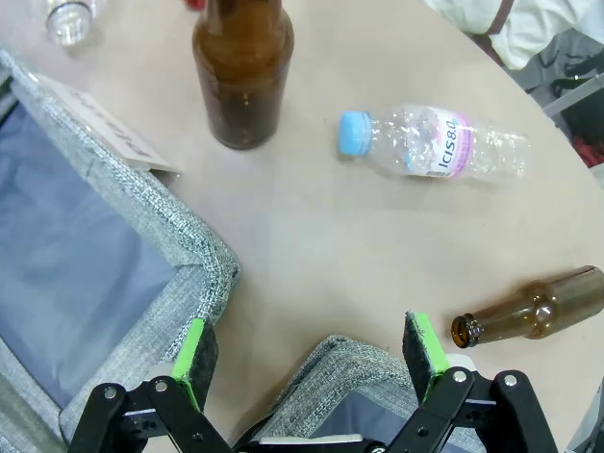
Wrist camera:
What distance separates the spot at pixel column 271, row 153 from the camera (centimetres)? Roughly is fine. Leave out the unit.
27
Find the distance between the spot at pixel column 418, row 362 and the camera. Give it in centimetres. Roughly is fine. Leave out the unit.
11
63 centimetres — is the spot at pixel column 356, row 61 closer than that to the camera? Return a boolean.
true
Is the distance from the camera to the spot at pixel column 536, row 345 greater than the distance to the spot at pixel column 255, row 424? Return a boolean.
true
Along the viewing direction, how far away is the spot at pixel column 263, row 149 (centimetres)? Roughly is fine. Leave out the unit.
27
